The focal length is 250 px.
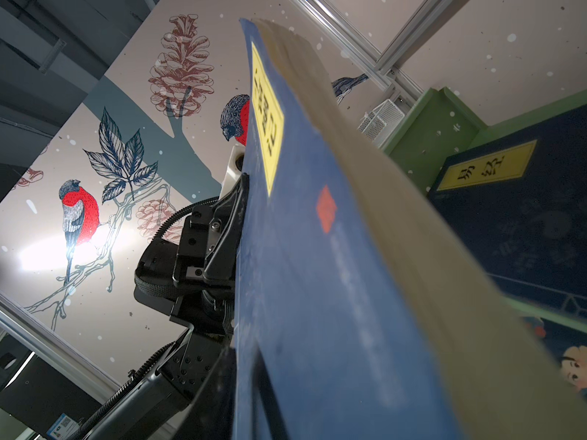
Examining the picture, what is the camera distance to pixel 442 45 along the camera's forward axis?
20.67 inches

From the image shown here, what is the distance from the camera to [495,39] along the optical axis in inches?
18.15

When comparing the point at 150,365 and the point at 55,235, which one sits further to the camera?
the point at 55,235

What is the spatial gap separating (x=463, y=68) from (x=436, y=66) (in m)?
0.06

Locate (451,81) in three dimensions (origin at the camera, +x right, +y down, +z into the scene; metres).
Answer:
(0.349, -0.291, 0.576)

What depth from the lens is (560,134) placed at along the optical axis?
0.608 ft

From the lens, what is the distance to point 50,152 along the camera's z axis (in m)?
0.57

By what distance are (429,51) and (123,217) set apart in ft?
2.63

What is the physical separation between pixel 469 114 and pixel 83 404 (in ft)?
3.49

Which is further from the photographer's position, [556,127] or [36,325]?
[36,325]

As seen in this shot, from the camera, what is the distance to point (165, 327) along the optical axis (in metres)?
0.62

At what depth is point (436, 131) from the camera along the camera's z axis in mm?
318

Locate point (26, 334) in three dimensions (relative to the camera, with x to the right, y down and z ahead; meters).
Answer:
(-0.642, 0.258, 0.550)

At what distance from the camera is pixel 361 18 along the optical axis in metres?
0.59

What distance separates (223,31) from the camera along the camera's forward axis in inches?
24.12

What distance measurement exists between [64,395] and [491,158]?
1.03 m

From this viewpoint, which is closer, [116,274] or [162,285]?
[162,285]

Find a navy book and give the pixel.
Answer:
[534, 213]
